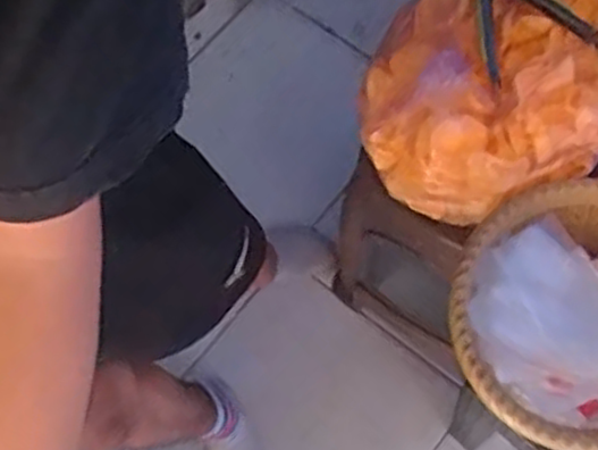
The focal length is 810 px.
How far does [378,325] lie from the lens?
1367 millimetres

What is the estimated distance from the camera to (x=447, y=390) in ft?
4.28

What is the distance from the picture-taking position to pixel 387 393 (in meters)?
1.34

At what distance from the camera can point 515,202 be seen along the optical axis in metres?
0.85

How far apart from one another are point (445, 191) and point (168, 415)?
0.45 m

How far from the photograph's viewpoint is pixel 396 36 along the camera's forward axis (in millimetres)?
883

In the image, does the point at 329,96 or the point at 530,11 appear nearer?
the point at 530,11

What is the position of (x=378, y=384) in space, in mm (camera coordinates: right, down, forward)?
(133, 267, 1348)

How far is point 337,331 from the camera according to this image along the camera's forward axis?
1.39 meters

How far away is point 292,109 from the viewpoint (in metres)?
1.83

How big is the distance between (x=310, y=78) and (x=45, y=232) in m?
1.52

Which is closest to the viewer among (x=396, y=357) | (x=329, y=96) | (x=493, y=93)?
(x=493, y=93)

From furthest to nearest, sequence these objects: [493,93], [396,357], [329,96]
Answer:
[329,96] > [396,357] > [493,93]

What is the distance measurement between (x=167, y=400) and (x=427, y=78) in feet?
1.72

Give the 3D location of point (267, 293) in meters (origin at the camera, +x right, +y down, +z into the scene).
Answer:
(-0.052, 0.119, 1.424)

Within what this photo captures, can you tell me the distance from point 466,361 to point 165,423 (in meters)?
0.42

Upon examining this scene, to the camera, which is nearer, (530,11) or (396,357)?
(530,11)

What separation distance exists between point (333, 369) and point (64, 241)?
1.06 meters

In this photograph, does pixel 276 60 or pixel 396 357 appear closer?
pixel 396 357

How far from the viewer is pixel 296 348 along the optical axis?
4.577 ft

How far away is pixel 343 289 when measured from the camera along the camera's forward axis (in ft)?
4.55

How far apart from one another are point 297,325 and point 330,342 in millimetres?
65

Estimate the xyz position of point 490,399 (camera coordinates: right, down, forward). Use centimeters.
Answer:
(17.9, 16.3, 73.9)
